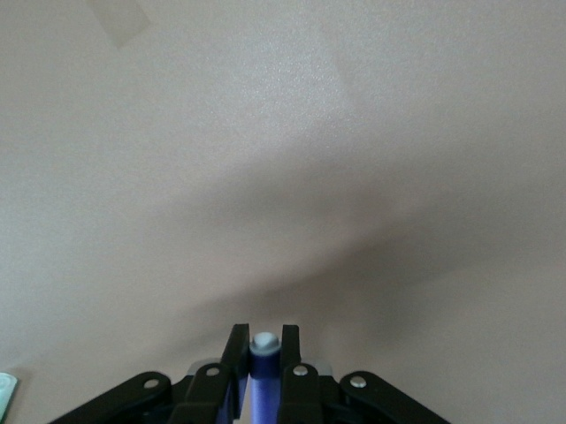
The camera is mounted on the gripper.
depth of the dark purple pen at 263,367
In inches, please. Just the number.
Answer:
5.6
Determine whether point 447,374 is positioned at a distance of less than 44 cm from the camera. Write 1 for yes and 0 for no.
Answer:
1
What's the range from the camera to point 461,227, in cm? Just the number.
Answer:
18.8
